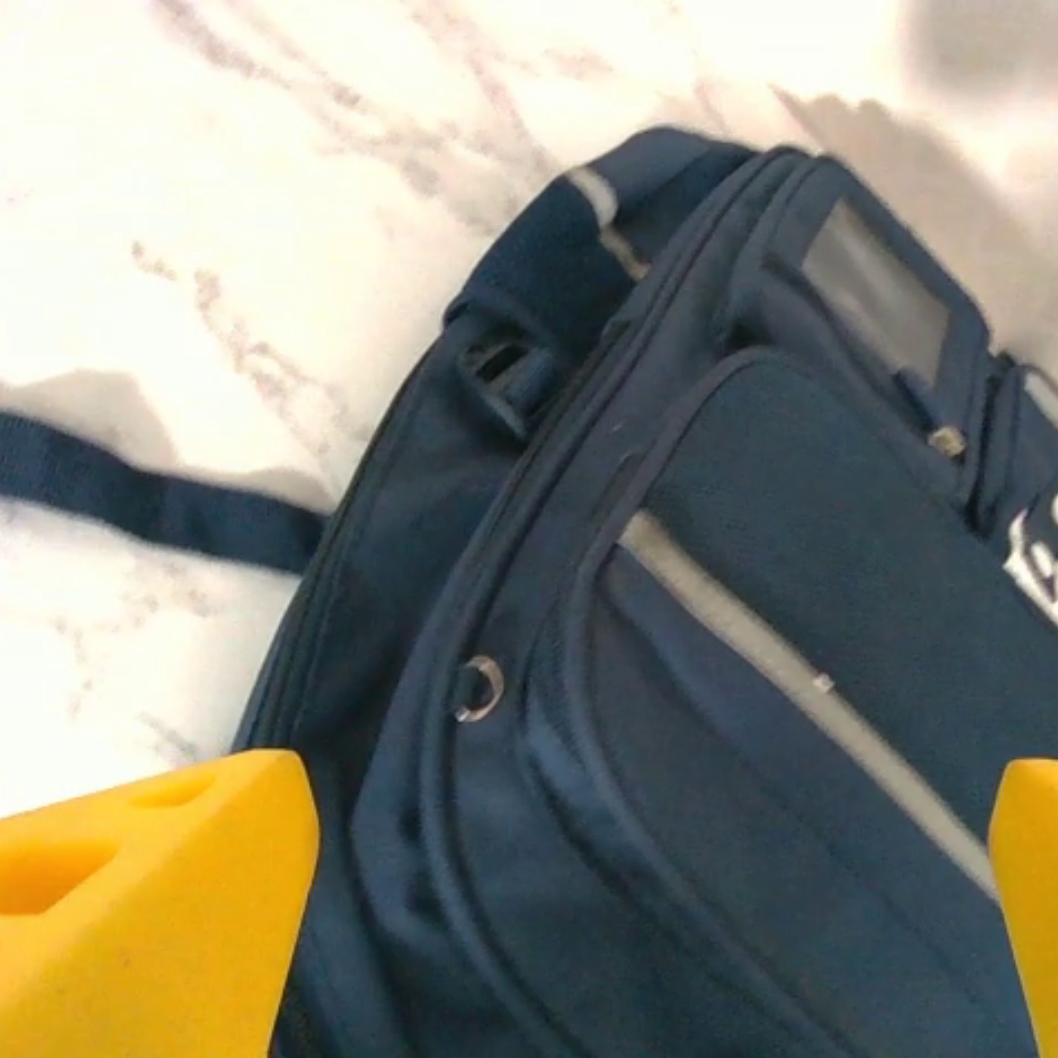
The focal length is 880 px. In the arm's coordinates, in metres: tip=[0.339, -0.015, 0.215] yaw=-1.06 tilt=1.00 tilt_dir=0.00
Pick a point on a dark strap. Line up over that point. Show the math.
Dark strap: pixel (7, 455)
Where the gripper would land: (229, 801)
Offset right in the picture ≈ -0.071 m
Offset up in the picture ≈ 0.089 m
Picture right, in the arm's axes = (cos(yaw), sin(yaw)) = (cos(-1.06), sin(-1.06)) = (0.489, -0.872)
Picture up, in the arm's axes = (-sin(yaw), cos(yaw)) = (0.872, 0.489)
Move = offset right × picture right + offset up × picture up = -0.071 × (0.489, -0.872) + 0.089 × (0.872, 0.489) = (0.043, 0.105) m
New position = tip + move = (0.339, -0.015) + (0.043, 0.105) = (0.382, 0.090) m
Distance to move = √(0.043² + 0.105²) = 0.113 m
Already lined up (within 0.02 m)? 0.113 ≥ 0.02, so no
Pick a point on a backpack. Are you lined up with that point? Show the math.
Backpack: pixel (671, 655)
Where the gripper would land: (229, 801)
Offset right in the picture ≈ 0.059 m
Offset up in the picture ≈ 0.032 m
Picture right, in the arm's axes = (cos(yaw), sin(yaw)) = (cos(-1.06), sin(-1.06)) = (0.489, -0.872)
Picture up, in the arm's axes = (-sin(yaw), cos(yaw)) = (0.872, 0.489)
Move = offset right × picture right + offset up × picture up = 0.059 × (0.489, -0.872) + 0.032 × (0.872, 0.489) = (0.057, -0.036) m
New position = tip + move = (0.339, -0.015) + (0.057, -0.036) = (0.396, -0.051) m
Distance to move = √(0.057² + (-0.036)²) = 0.067 m
Lined up (within 0.02 m)? 0.067 ≥ 0.02, so no
